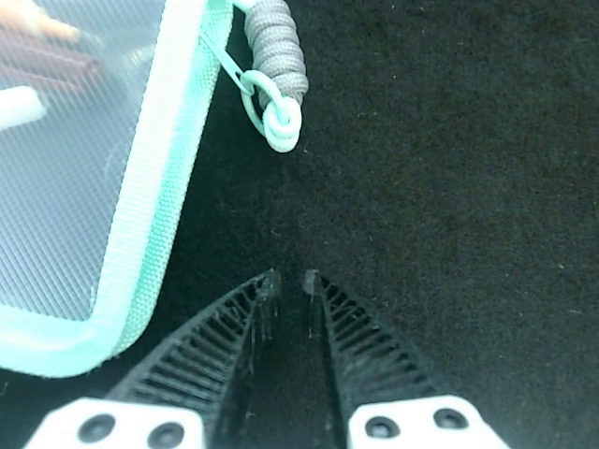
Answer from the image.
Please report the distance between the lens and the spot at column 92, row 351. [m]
0.123 m
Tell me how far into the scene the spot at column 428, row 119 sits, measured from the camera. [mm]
160 mm
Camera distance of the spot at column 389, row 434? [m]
0.078 m
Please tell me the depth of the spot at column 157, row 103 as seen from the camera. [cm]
12.3 cm
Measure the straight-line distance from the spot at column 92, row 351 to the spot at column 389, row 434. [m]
0.090 m
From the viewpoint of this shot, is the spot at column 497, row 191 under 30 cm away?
yes
